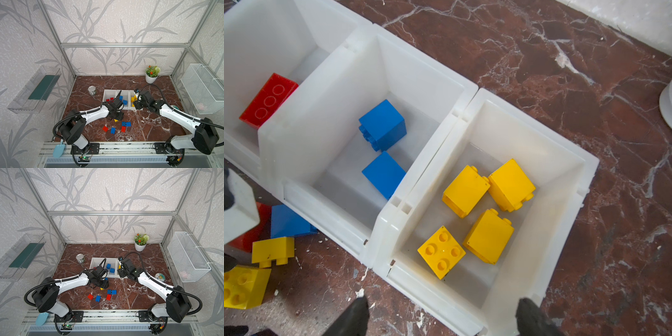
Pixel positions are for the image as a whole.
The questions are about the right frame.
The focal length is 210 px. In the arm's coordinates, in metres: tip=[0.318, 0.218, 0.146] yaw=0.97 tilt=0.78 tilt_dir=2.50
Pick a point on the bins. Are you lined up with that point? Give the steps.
Bins: pixel (468, 92)
Where the gripper would land, going straight down: (433, 283)
Gap right in the picture ≈ 0.031 m
Gap up in the picture ≈ 0.155 m
Picture right, in the arm's axes = (cos(yaw), sin(yaw)) = (cos(0.97), sin(0.97)) = (0.565, 0.825)
Picture up, in the arm's axes = (-sin(yaw), cos(yaw)) = (-0.825, 0.565)
Move = gap right × picture right + gap up × picture up = 0.031 × (0.565, 0.825) + 0.155 × (-0.825, 0.565) = (-0.110, 0.113) m
New position = tip + move = (0.318, 0.218) + (-0.110, 0.113) = (0.208, 0.331) m
Length of the move = √((-0.110)² + 0.113²) = 0.158 m
Lined up (within 0.02 m)? 0.158 ≥ 0.02, so no
